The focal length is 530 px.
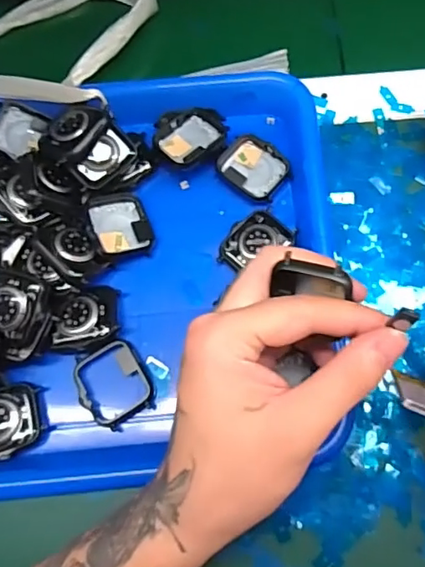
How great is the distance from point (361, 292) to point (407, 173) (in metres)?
0.146

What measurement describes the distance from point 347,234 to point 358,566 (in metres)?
0.190

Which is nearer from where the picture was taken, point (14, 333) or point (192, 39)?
point (14, 333)

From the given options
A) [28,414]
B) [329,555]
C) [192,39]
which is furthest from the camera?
[192,39]

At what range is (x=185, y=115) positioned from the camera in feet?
1.176

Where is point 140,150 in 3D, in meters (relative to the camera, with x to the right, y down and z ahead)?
(-0.045, -0.091, 0.354)

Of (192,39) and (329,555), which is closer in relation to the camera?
(329,555)

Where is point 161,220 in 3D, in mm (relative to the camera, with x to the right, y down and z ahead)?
(-31, -44, 355)

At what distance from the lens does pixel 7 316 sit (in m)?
0.325

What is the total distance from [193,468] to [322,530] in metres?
0.125

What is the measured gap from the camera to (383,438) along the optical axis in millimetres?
307

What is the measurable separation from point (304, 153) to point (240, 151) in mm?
48

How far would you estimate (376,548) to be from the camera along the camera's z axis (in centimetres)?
29.5

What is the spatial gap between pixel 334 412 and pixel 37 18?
38.5cm

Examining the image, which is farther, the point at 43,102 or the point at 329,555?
the point at 43,102

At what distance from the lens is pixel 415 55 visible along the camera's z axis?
493 mm

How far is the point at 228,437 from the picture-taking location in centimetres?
21.3

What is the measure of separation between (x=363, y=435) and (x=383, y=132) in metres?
0.203

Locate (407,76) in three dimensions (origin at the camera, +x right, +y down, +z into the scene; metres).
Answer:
(0.147, -0.156, 0.365)

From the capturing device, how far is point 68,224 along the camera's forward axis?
0.350 metres

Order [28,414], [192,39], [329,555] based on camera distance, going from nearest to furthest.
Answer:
[329,555], [28,414], [192,39]

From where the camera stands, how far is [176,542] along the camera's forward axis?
0.223 metres

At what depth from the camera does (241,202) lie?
1.154ft
